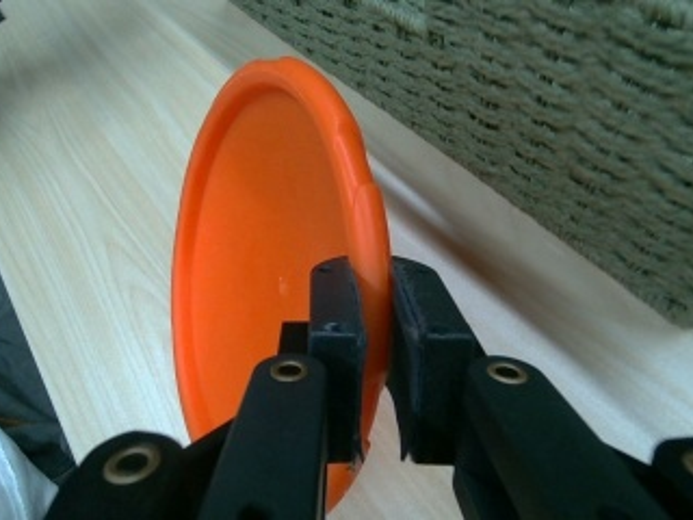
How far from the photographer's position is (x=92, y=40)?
39.3 centimetres

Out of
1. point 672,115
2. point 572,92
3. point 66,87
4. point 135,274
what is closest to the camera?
point 672,115

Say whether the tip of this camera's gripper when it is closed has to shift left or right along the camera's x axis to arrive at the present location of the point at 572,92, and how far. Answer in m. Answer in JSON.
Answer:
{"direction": "right", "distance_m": 0.074}

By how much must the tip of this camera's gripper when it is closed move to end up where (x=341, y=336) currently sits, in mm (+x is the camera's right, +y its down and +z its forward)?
(-4, 6, -38)

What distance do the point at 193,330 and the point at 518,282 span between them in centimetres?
15.5

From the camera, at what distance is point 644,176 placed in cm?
16.5

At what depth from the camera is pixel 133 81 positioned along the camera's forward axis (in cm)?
35.4

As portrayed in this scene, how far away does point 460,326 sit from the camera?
0.077m

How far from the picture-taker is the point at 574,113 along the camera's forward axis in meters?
0.168

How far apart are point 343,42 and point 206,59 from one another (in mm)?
129

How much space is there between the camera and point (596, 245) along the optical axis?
0.207 m

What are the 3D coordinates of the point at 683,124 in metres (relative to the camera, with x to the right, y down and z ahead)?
(0.096, -0.039, 0.139)

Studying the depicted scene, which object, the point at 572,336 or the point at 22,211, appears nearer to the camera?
the point at 572,336

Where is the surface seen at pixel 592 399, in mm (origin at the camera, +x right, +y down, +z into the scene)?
(99, 57, 195)

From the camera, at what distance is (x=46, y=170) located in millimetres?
331

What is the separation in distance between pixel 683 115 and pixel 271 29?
0.918ft

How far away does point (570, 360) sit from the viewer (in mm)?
203

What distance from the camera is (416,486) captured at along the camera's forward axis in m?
0.194

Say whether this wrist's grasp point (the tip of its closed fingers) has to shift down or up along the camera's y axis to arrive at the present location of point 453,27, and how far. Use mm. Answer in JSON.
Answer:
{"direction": "up", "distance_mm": 99}

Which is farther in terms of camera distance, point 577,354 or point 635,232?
point 577,354

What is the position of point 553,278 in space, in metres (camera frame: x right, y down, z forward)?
(0.094, 0.008, 0.220)

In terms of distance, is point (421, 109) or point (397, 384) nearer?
point (397, 384)

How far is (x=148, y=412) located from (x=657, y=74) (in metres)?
0.246

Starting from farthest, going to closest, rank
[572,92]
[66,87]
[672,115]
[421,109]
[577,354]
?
[66,87] → [421,109] → [577,354] → [572,92] → [672,115]

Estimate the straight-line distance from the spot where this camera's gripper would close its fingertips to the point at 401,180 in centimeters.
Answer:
15.8

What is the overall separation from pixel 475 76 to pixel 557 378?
13.0 centimetres

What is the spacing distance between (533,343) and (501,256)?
0.044 meters
